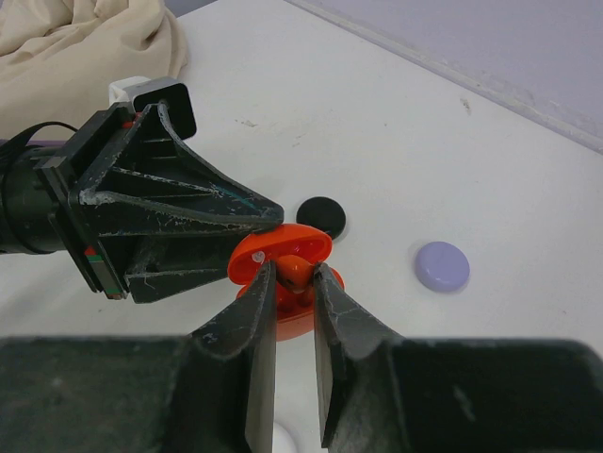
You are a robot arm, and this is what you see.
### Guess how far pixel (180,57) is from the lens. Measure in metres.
0.485 metres

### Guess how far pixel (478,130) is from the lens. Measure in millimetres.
464 millimetres

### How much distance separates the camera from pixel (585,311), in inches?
13.1 inches

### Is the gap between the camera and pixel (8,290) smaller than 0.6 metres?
yes

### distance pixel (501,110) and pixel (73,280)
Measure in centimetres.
54.0 centimetres

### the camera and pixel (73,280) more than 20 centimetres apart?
yes

